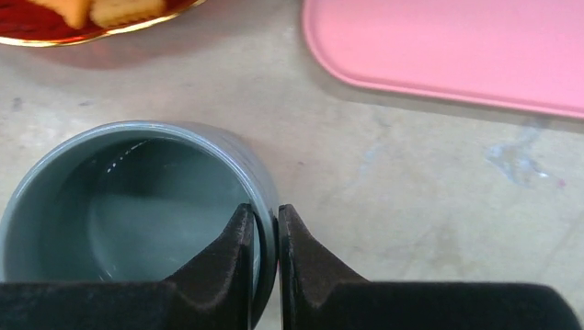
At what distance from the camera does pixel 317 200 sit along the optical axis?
215 mm

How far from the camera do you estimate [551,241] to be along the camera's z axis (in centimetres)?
22.8

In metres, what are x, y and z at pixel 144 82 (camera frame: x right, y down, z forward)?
(-0.078, -0.043, 0.206)

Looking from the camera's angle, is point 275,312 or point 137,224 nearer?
point 137,224

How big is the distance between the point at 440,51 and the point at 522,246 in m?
0.117

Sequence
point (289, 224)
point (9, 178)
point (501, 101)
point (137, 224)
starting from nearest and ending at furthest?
point (289, 224)
point (137, 224)
point (9, 178)
point (501, 101)

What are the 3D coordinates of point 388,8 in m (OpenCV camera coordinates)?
(0.051, -0.083, 0.216)

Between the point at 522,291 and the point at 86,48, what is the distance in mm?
223

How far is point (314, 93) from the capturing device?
0.703ft

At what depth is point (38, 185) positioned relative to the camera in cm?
13.6

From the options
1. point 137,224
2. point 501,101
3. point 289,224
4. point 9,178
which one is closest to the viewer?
point 289,224

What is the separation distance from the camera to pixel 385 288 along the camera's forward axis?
1.36 inches

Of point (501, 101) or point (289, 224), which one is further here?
point (501, 101)

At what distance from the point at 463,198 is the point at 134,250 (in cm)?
17.2

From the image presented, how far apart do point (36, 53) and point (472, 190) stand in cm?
24.4

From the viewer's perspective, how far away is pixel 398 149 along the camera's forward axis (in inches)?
8.62

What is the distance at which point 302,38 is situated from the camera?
0.700ft

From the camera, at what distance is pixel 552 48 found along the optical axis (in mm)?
225

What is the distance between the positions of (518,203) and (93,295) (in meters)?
0.240

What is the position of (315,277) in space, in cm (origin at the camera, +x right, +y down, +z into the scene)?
(0.5, 2.3, 8.0)

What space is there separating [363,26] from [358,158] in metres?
0.070

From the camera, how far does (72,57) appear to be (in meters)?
0.203
